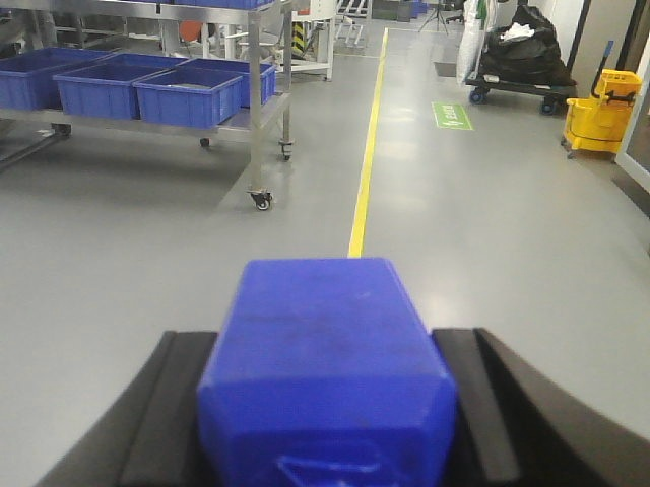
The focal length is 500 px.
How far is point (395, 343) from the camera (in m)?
0.09
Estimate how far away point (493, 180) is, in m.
2.88
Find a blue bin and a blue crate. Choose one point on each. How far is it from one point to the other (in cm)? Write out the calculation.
Blue bin: pixel (328, 390), depth ≈ 7.7 cm
Blue crate: pixel (168, 103), depth ≈ 213.5 cm
Gap across the image ≈ 86.1 cm
Depth gap = 213.5 − 7.7 = 205.8 cm
Total distance = √(gap across the image² + depth gap²) = √(86.1² + 205.8²) = 223.1 cm
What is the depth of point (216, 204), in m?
2.44
